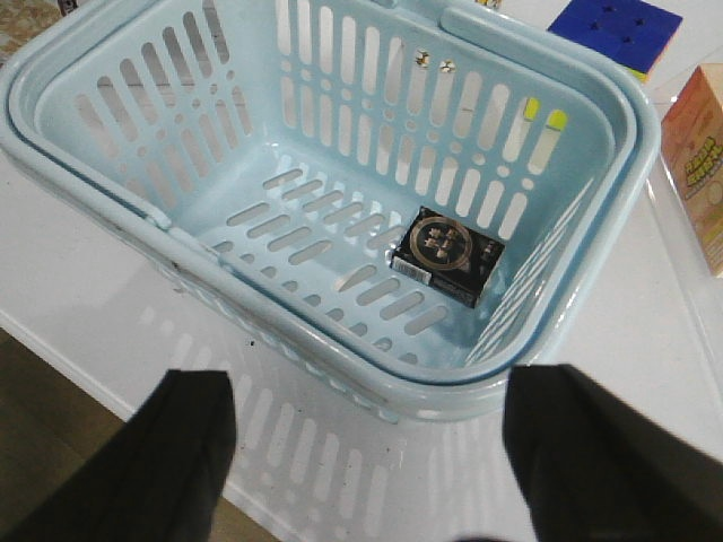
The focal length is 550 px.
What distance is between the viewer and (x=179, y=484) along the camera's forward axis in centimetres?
8.0

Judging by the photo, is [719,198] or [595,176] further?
[719,198]

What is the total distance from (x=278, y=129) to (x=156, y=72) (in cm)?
13.3

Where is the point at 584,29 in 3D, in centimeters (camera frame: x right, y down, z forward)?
(18.9, -19.0, 46.7)

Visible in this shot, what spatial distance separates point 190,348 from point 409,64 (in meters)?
0.258

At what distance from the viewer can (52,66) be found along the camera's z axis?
0.312m

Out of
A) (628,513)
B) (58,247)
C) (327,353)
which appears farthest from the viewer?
(58,247)

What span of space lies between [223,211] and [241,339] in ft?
0.378

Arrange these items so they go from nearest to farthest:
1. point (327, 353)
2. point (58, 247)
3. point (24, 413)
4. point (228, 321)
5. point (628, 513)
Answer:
1. point (628, 513)
2. point (327, 353)
3. point (228, 321)
4. point (58, 247)
5. point (24, 413)

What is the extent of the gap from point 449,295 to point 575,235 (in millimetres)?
183

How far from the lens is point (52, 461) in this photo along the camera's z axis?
3.780ft

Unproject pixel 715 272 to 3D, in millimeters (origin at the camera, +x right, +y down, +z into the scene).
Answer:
(284, 12, 446)

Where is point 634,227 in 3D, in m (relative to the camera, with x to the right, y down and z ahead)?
(0.236, -0.026, 0.478)

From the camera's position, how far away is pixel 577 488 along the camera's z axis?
0.080m

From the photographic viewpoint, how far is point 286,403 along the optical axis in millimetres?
400

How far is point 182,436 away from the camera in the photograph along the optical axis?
91mm

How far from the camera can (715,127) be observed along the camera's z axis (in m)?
0.440

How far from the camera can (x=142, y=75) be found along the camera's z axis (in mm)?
361

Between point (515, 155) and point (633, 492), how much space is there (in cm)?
31.8

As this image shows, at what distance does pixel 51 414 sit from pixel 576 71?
4.127 ft

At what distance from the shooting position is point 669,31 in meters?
0.469

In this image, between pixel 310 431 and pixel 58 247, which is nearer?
pixel 310 431
